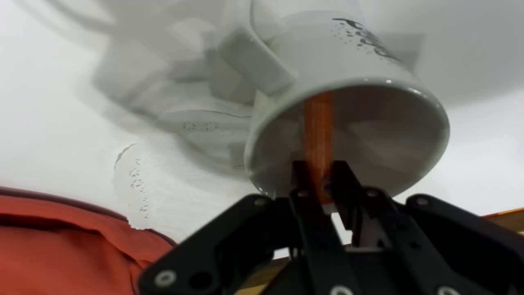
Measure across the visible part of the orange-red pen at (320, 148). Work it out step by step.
Real size ≈ 1.5 cm
Edge pixels: (304, 148), (332, 148)
Apparent size = 332 - 304 = 28 px
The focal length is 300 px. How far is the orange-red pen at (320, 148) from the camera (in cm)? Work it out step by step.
Distance from the camera = focal length * real size / apparent size = 300 * 1.5 / 28 = 16.1 cm
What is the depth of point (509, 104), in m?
0.24
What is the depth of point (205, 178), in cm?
29.1
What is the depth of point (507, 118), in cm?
24.9
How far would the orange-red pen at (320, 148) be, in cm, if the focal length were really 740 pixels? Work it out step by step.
Distance from the camera = focal length * real size / apparent size = 740 * 1.5 / 28 = 39.6 cm
